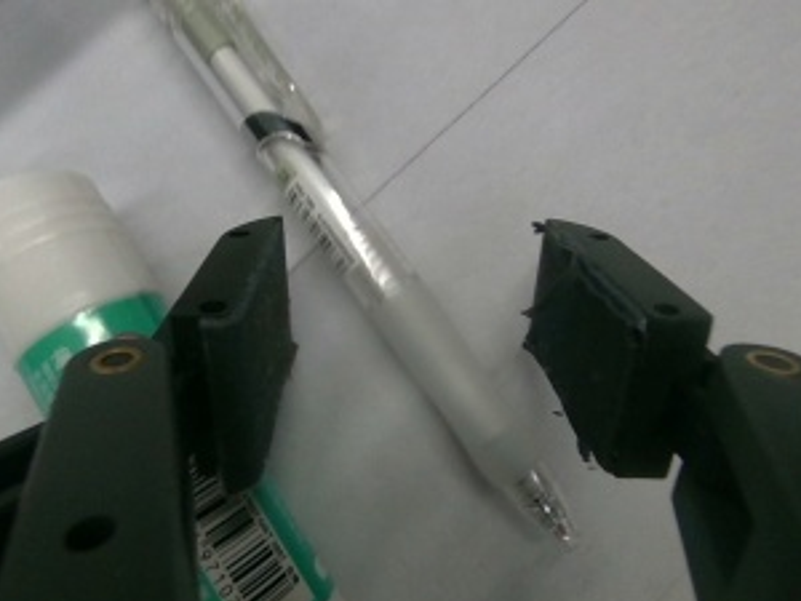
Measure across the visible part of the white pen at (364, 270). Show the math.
True span ≈ 1.1 cm
Opposite edges: (347, 283), (395, 249)
Span in pixels = √((395 - 347)² + (283 - 249)²) = 59 px
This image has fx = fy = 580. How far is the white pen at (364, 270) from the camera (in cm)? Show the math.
Distance = focal length · true span / span in pixels = 580 · 1.1 / 59 = 10.8 cm
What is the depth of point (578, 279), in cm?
8.2
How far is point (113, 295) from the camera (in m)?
0.090
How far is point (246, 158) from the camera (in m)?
0.116
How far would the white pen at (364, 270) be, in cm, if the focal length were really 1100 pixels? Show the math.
Distance = focal length · true span / span in pixels = 1100 · 1.1 / 59 = 20.5 cm
